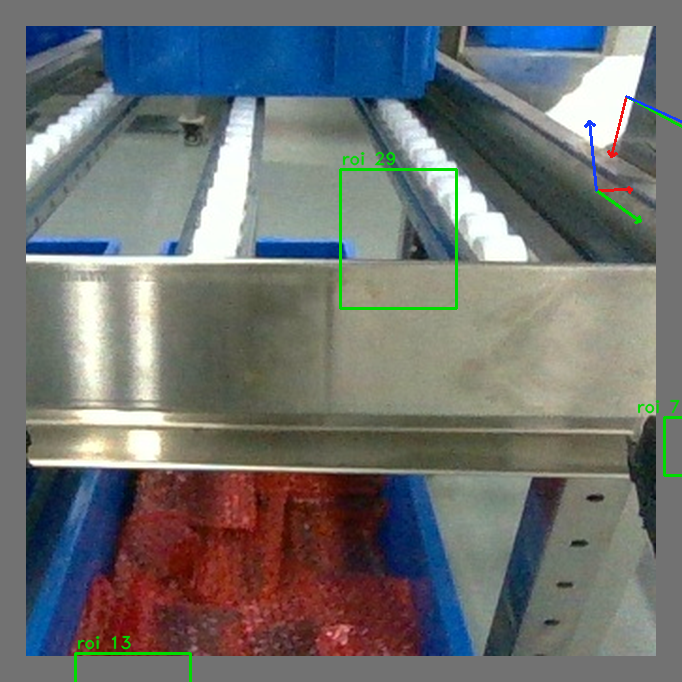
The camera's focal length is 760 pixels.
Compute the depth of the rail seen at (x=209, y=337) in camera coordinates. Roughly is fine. ~301 mm.
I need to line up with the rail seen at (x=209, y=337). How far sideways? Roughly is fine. Left 31 mm.
